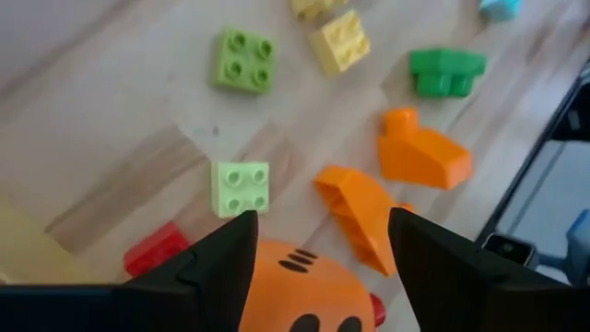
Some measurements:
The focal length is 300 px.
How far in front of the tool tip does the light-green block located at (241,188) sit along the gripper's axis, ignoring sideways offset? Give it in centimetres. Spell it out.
seven centimetres
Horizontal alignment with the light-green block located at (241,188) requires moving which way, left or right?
left
